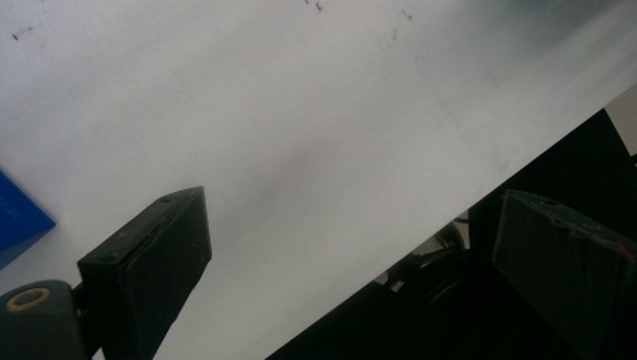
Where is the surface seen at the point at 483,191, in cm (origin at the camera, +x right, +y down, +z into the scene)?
(11.7, 0.7, 23.2)

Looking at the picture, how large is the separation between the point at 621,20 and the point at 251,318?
33.6cm

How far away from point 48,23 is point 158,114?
68 mm

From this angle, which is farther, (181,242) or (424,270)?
(424,270)

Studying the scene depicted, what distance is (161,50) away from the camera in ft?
0.588

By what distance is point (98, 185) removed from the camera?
0.606 feet

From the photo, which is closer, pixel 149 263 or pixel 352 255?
pixel 149 263

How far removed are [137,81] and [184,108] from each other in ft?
0.091

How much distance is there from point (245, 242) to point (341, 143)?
0.088 m

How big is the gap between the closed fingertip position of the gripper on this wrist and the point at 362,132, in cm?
10.6

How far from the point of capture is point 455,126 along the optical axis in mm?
221

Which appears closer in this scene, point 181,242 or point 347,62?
point 181,242

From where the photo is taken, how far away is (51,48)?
169 millimetres

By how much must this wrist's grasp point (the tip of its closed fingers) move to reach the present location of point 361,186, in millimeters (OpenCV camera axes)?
(18, -4, 102)

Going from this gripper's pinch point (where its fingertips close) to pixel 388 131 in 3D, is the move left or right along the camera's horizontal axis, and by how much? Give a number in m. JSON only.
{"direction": "right", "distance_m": 0.036}

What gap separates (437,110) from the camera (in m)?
0.217

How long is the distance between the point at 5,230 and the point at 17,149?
4.3cm

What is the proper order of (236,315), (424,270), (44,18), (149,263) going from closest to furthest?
(149,263)
(44,18)
(236,315)
(424,270)

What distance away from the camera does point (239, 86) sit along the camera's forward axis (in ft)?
0.626

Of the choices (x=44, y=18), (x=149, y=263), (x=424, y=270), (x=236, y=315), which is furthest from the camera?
(x=424, y=270)

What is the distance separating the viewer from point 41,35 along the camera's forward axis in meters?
0.168

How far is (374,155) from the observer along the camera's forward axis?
8.43 inches

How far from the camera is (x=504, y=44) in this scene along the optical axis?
0.219 m

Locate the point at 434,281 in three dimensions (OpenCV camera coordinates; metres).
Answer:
(0.193, 0.167, 0.542)

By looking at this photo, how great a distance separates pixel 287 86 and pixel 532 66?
17.2cm

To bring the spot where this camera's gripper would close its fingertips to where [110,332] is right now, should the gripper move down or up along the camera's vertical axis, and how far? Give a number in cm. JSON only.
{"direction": "down", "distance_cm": 2.1}

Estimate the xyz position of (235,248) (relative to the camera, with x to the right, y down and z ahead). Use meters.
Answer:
(-0.053, 0.042, 0.206)
